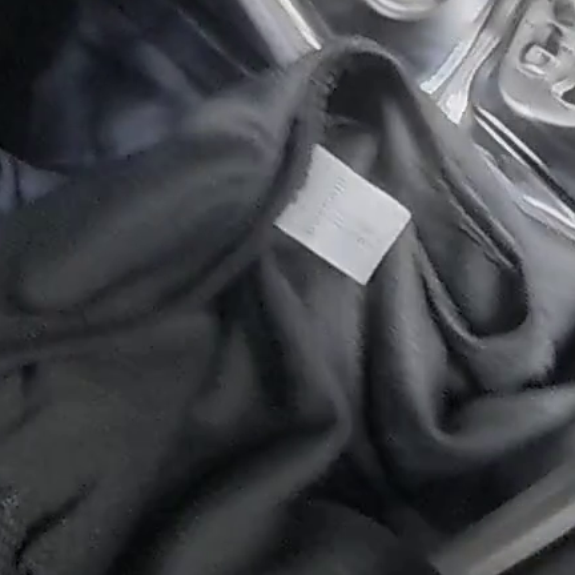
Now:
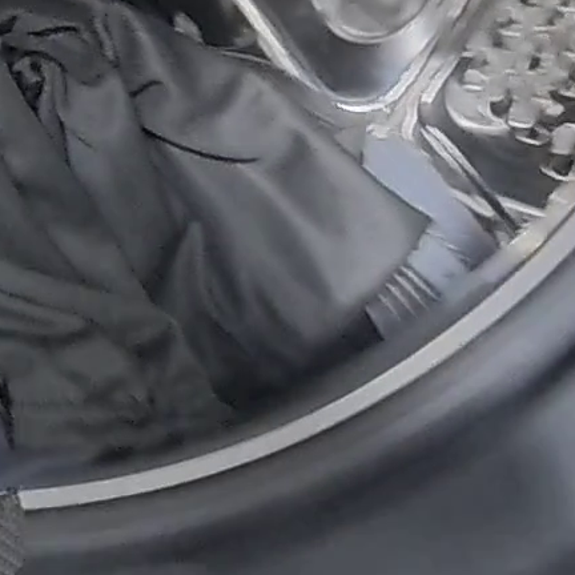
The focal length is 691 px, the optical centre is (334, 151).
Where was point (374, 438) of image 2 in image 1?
out of view
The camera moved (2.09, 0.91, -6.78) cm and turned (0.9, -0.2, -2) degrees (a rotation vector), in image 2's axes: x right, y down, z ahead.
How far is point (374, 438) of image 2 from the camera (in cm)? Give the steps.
Same point in image 1: out of view, so can't triangulate
Depth by eye ≈ 17.6 cm
